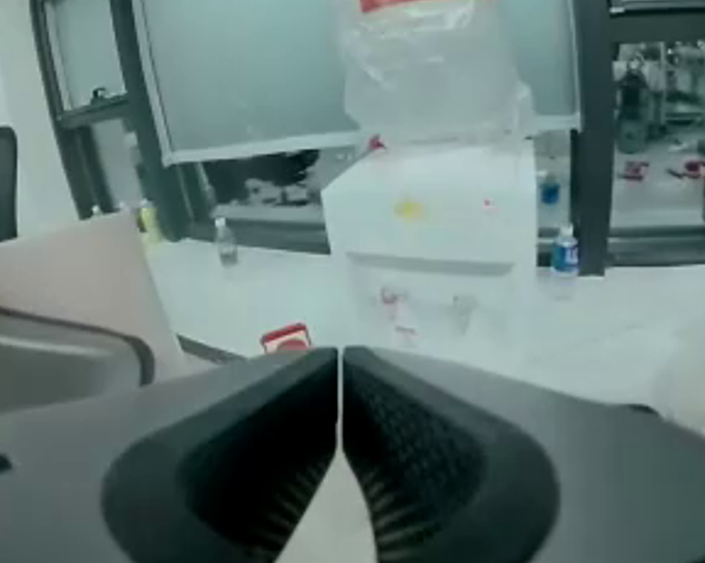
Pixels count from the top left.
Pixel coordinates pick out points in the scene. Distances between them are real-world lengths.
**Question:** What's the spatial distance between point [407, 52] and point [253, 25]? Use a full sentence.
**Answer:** The direct distance between point [407, 52] and point [253, 25] works out to 909 millimeters.

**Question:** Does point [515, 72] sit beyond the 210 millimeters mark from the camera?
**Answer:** Yes

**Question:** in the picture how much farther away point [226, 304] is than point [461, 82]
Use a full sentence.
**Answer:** Relative to the camera, point [226, 304] is deeper than point [461, 82] by 719 millimeters.

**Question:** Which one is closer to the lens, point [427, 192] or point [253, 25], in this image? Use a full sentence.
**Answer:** Looking at point [427, 192] and point [253, 25], what sits nearer the lens is point [427, 192].

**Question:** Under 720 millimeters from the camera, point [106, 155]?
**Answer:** No

